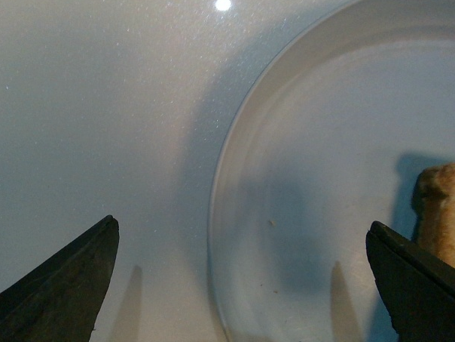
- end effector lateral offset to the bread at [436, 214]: Right by 3.0 in
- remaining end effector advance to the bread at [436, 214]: 0.5 in
